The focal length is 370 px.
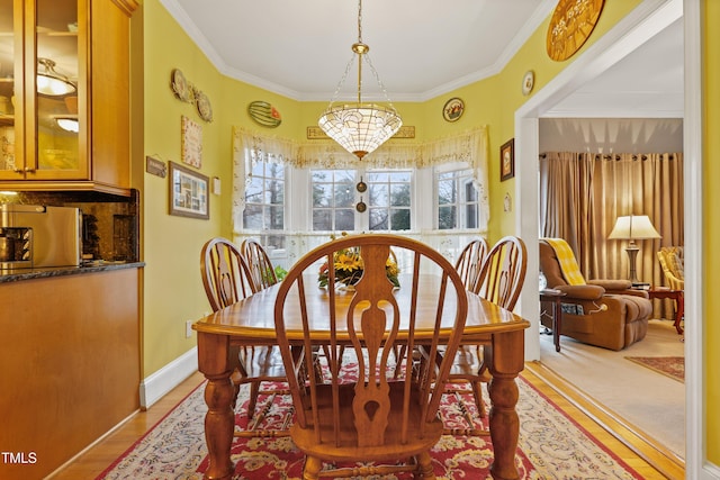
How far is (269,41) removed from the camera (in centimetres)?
317

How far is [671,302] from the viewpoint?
15.7ft

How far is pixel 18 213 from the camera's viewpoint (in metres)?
1.73

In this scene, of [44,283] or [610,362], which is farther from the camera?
[610,362]

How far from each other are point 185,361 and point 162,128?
5.42 ft

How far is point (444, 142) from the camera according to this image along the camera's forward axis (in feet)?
13.3

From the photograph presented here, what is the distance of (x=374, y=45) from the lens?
3240 millimetres

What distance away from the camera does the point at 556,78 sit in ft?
8.39

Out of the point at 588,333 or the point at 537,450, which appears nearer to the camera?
the point at 537,450

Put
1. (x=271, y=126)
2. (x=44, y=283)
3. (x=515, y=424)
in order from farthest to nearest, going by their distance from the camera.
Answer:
(x=271, y=126) → (x=44, y=283) → (x=515, y=424)

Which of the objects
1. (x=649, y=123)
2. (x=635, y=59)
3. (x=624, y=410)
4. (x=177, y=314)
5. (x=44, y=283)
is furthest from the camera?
(x=649, y=123)

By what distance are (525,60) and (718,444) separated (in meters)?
2.77

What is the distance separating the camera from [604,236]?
4848 mm

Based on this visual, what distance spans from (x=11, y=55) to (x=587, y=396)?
3810 mm

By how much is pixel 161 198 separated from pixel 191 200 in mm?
464

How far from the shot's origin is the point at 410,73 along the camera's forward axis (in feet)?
12.4

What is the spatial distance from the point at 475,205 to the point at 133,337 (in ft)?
10.6

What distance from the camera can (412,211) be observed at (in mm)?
4359

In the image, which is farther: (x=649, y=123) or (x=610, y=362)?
(x=649, y=123)

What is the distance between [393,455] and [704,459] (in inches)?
52.2

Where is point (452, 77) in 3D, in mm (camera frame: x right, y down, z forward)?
(958, -1684, 3867)

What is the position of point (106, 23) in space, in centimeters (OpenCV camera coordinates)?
(-140, -120, 206)

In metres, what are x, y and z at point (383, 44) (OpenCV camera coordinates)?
(0.20, -1.68, 3.22)
